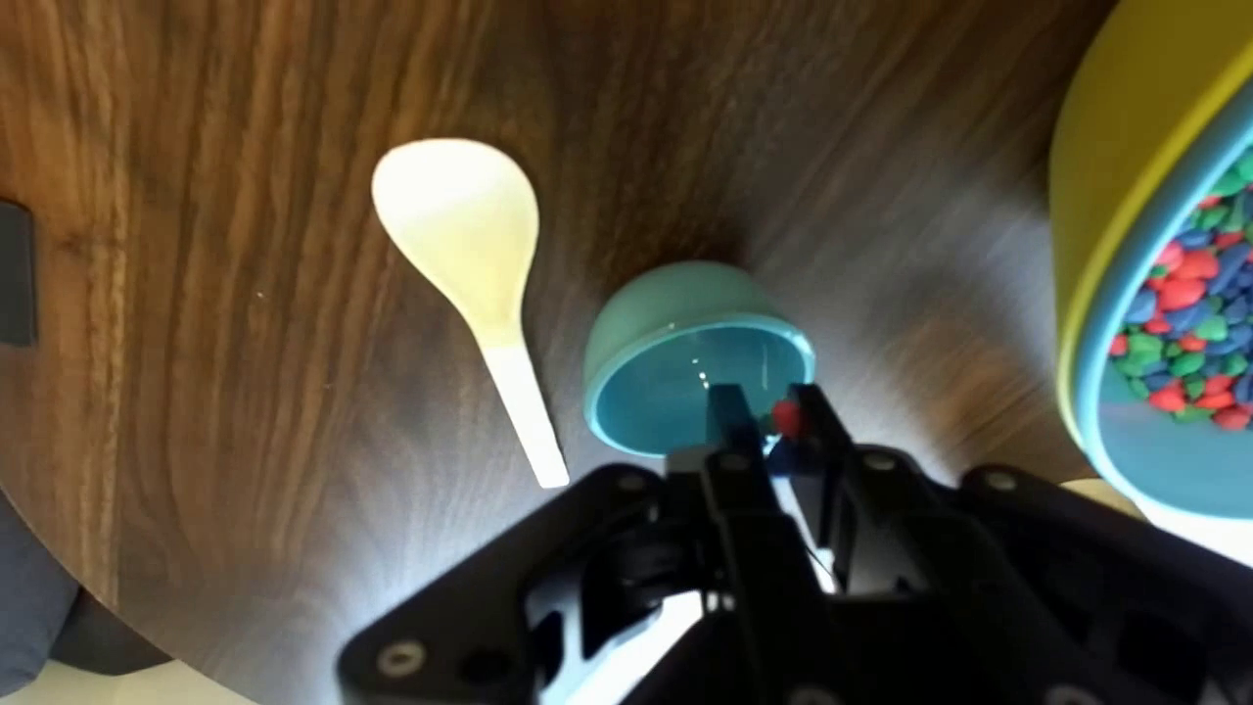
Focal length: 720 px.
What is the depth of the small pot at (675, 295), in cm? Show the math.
Physical size ~ 5.2 cm
Edge pixels: (584, 403), (775, 309)
Apparent size = sqrt((775 - 584)**2 + (403 - 309)**2) = 213 px
Depth = focal length * physical size / apparent size = 720 * 5.2 / 213 = 17.6 cm
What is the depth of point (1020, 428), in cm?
27.4
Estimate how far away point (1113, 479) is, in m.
0.163
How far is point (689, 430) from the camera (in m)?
0.207
